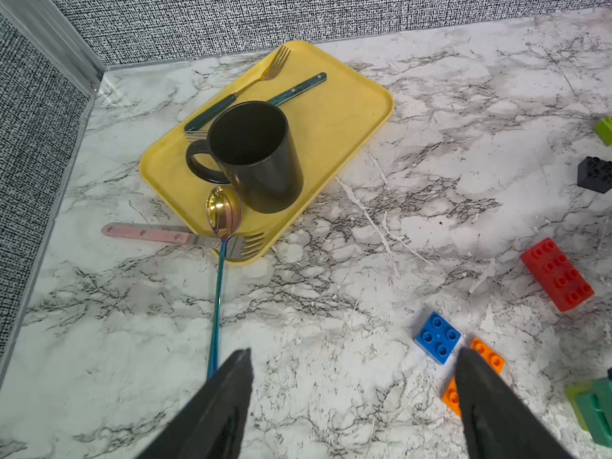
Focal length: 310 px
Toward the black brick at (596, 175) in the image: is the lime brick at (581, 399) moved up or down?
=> up
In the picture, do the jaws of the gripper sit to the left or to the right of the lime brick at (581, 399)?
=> left
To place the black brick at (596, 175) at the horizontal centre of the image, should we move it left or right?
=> left
